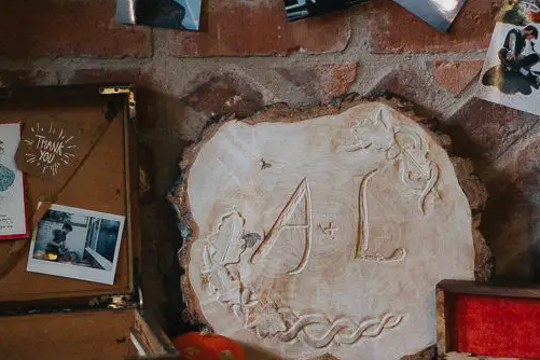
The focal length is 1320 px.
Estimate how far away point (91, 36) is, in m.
1.72
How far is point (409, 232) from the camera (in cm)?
168.6
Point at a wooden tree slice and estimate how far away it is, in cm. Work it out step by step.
Location: (327, 235)
Edges: (184, 231), (482, 239)
Apparent span = √((482 − 184)² + (239 − 231)²) = 298 px
Physical span ≈ 38.1 cm
Distance = focal length × physical span / apparent span = 1320 × 38.1 / 298 = 168.8 cm
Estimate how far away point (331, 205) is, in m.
1.69
